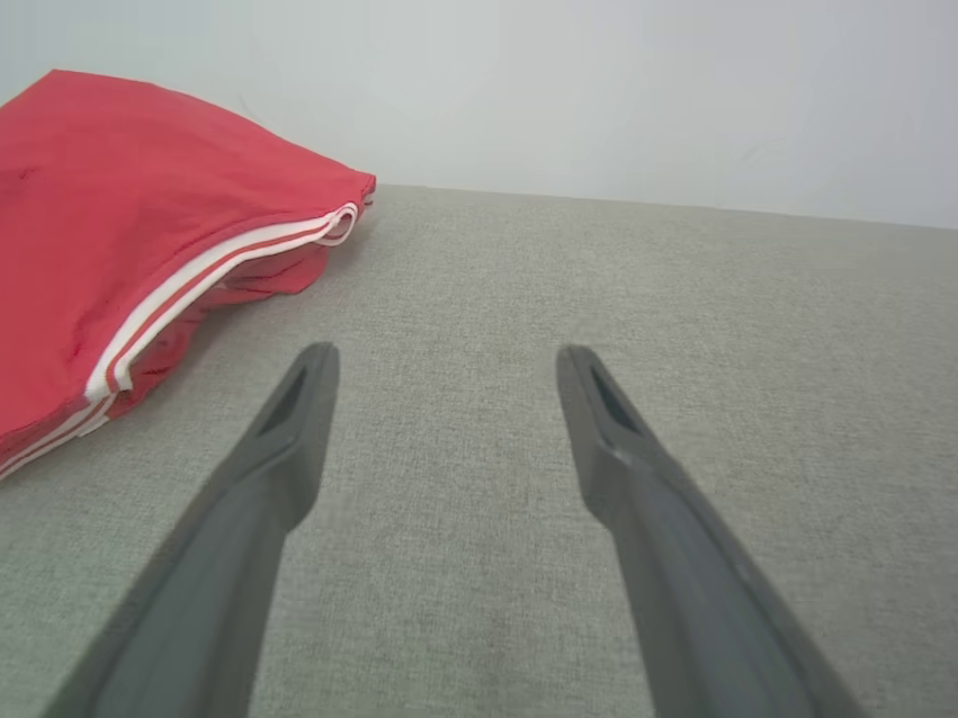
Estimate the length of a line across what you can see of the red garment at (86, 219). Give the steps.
Real size ≈ 14.2 cm
Edge pixels: (6, 104), (181, 356)
Size in pixels = √((181 - 6)² + (356 - 104)²) = 307 px
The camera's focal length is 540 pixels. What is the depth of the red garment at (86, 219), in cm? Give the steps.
Depth = focal length · real size / size in pixels = 540 · 14.2 / 307 = 25.0 cm
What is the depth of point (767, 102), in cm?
57.4
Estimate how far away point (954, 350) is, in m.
0.279
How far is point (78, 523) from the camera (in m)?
0.204
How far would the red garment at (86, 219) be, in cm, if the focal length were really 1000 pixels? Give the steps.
Depth = focal length · real size / size in pixels = 1000 · 14.2 / 307 = 46.3 cm
